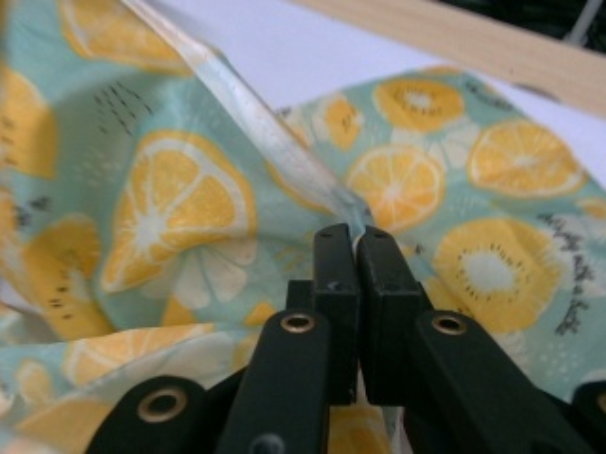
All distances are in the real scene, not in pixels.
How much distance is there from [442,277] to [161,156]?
125 millimetres

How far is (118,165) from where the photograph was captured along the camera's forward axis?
6.92 inches

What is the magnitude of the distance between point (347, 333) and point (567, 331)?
0.110m

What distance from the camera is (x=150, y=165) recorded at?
17.2cm

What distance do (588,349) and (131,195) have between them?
179 mm

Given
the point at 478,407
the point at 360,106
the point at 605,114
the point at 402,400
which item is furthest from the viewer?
the point at 605,114

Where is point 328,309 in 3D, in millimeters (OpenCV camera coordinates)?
(5, 15, 76)

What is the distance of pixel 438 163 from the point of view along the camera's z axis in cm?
19.8

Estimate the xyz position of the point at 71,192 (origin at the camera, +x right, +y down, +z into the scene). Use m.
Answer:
(-0.098, -0.015, 0.175)

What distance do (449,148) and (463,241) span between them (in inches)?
2.15

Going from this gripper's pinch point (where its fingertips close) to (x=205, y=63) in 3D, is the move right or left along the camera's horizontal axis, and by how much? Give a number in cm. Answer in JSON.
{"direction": "left", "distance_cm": 4.9}

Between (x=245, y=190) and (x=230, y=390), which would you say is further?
(x=245, y=190)

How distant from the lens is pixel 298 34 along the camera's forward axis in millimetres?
298

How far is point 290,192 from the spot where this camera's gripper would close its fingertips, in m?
0.044

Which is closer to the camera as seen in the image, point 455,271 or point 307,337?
point 307,337

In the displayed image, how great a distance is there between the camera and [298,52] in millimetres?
286

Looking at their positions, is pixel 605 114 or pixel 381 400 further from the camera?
pixel 605 114

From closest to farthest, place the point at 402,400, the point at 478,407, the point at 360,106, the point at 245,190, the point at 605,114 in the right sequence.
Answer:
the point at 478,407 < the point at 402,400 < the point at 245,190 < the point at 360,106 < the point at 605,114

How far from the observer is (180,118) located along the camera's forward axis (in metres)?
0.171

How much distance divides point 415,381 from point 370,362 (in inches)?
0.40

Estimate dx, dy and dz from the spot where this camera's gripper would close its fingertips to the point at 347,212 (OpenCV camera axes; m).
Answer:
(0.004, -0.011, 0.017)

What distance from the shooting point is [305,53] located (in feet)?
0.935

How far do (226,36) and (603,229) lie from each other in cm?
26.8

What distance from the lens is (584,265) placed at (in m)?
0.147

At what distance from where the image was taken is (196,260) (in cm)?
16.7

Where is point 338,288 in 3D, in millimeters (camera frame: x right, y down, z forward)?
(7, 11, 77)

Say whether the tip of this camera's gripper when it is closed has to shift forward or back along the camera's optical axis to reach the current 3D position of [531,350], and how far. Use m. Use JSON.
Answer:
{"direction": "forward", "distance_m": 0.033}
